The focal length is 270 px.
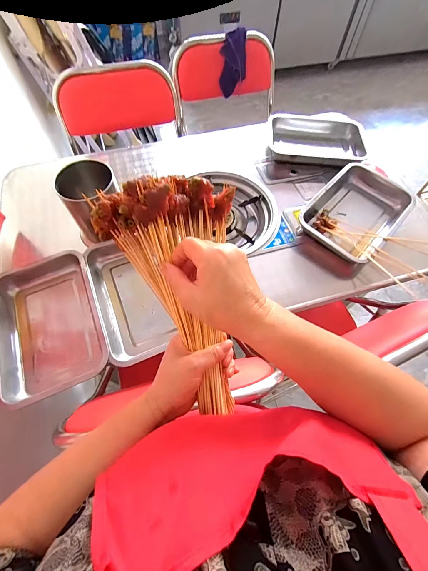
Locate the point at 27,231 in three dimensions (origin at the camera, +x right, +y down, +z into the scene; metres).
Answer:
(-0.533, -0.153, 0.773)

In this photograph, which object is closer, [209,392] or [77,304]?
[209,392]

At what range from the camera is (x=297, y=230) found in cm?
77.1

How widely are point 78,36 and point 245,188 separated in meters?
1.100

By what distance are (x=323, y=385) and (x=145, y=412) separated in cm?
19.1

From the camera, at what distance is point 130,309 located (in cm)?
65.2

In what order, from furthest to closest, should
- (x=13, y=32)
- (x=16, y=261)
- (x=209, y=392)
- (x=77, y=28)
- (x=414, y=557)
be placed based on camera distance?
(x=77, y=28)
(x=13, y=32)
(x=16, y=261)
(x=209, y=392)
(x=414, y=557)

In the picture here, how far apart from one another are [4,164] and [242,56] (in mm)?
997

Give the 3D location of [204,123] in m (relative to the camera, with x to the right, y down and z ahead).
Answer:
(-0.070, -1.209, 2.022)

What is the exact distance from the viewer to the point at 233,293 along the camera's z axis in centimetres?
24.2

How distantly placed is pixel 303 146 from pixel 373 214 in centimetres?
33.1

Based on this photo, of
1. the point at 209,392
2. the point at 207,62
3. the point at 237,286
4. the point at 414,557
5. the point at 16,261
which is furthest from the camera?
the point at 207,62

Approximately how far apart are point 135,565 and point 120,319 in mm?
513

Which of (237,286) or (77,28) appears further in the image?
(77,28)

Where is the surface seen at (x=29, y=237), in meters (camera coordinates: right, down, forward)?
(-0.524, -0.135, 0.769)

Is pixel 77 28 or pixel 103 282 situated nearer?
pixel 103 282

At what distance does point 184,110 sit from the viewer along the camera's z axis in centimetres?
196.2

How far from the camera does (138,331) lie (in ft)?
2.059

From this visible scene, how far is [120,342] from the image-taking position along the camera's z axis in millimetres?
594

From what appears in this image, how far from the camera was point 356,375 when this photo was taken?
25.2 centimetres

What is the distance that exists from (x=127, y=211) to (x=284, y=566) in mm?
293

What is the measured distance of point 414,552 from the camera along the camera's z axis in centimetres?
14.9

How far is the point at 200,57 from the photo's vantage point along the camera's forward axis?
4.477 ft
